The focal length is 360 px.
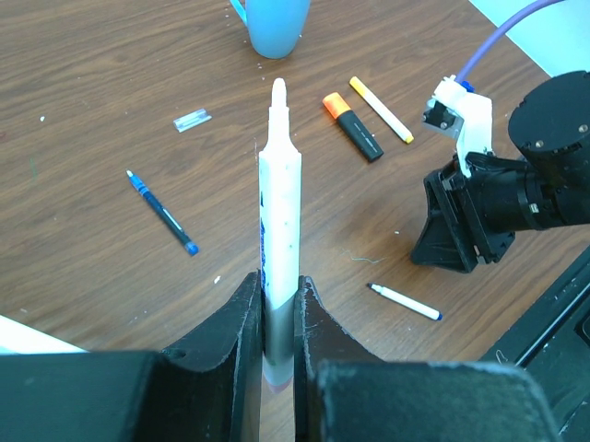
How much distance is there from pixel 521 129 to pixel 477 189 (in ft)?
0.297

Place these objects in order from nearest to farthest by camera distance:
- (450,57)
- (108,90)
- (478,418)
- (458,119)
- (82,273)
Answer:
(478,418)
(458,119)
(82,273)
(108,90)
(450,57)

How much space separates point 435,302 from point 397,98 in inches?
11.54

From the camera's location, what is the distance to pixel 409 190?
454 millimetres

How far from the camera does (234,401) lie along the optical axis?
68 millimetres

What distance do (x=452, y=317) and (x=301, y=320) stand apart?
1.151 ft

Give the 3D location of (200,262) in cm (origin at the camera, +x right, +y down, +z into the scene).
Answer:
(-10.3, 4.0, 37.0)

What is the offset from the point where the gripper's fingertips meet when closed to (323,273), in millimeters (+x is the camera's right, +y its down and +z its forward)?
(32, 29, 241)

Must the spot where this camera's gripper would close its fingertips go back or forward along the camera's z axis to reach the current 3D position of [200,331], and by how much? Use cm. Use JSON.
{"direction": "back", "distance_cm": 5.9}

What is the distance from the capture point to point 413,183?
1.507ft

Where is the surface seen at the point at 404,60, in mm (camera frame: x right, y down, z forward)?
(159, -253, 551)

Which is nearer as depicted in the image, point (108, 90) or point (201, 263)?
point (201, 263)

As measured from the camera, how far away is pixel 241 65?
48.5 centimetres

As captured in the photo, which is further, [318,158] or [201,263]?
[318,158]

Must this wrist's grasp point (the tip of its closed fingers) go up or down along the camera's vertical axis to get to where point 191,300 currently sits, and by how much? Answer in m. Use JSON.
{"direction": "down", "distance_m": 0.051}

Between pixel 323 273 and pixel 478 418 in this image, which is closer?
pixel 478 418

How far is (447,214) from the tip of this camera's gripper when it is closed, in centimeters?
22.9

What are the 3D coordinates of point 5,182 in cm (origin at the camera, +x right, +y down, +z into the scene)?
(-30.4, -4.2, 36.5)

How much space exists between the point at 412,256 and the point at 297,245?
0.315 meters

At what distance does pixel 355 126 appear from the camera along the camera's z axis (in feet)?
1.506

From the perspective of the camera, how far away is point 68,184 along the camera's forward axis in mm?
376

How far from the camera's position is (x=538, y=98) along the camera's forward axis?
22.5cm

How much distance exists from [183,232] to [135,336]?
0.109 m

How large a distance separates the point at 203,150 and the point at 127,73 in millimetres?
147

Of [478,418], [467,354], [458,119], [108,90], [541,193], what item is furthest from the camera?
[108,90]

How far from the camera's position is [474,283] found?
0.419 meters

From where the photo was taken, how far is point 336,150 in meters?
0.457
